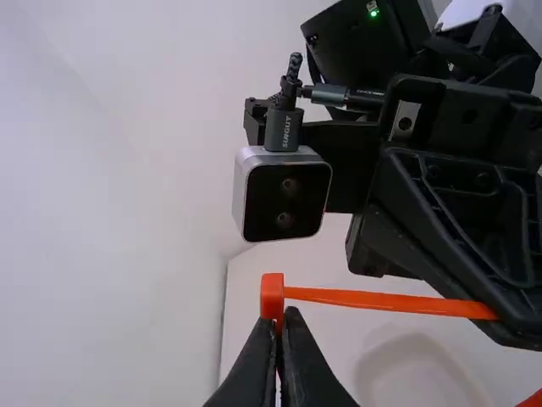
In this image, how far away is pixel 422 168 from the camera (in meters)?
0.132

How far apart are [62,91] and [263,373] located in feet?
2.894

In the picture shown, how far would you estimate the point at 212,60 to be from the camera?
2.669 ft

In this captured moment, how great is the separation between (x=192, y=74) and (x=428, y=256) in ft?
2.727

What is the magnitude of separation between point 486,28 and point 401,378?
0.427 m

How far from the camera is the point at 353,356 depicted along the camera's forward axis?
524 mm

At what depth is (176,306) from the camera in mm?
679

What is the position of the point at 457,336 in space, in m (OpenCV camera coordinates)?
(0.252, 0.182, 0.461)

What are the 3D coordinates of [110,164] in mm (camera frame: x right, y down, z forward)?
(-384, -98, 753)

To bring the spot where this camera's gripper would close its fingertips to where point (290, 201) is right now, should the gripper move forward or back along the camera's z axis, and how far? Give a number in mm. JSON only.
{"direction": "forward", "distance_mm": 60}

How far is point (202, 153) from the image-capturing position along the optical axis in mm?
905

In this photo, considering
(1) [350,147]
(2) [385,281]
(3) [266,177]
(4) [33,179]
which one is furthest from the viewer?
(2) [385,281]

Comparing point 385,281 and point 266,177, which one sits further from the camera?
point 385,281

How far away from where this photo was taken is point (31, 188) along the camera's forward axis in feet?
1.671

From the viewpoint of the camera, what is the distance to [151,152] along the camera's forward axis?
89.4cm

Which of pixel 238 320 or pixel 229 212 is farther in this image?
pixel 229 212

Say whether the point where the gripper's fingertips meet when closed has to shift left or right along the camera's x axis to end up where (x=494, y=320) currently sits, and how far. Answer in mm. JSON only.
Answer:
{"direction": "right", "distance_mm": 61}

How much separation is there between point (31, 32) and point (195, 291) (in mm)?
708

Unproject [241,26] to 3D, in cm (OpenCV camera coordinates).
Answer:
(-8.8, -43.2, 78.8)

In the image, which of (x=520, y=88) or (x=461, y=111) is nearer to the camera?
(x=461, y=111)

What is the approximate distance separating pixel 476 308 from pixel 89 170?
2.409 ft

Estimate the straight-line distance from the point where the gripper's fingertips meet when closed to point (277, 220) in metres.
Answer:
0.069

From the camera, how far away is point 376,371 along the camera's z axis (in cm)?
46.9

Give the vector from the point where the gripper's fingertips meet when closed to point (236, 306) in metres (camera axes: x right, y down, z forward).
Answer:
(-0.104, 0.213, 0.725)

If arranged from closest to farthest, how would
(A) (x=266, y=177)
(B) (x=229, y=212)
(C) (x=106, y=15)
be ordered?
(A) (x=266, y=177) < (C) (x=106, y=15) < (B) (x=229, y=212)

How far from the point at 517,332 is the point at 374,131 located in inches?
4.18

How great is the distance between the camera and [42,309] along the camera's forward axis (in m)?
0.416
